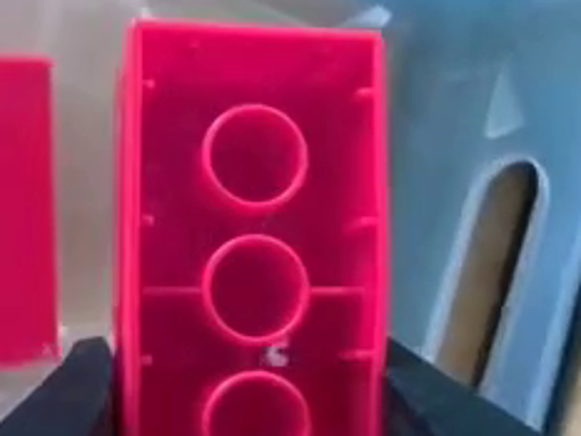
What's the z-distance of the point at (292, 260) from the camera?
3.6 inches from the camera.

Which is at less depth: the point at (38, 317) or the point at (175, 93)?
I'd say the point at (175, 93).

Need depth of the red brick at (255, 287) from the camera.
Approximately 3.6 inches.

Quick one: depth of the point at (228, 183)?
That's 3.7 inches.

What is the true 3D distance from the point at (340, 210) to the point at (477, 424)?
Just about 1.1 inches.

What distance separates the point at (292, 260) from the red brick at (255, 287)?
Best guess: 0.2 inches.

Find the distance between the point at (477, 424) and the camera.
Looks like 3.3 inches.

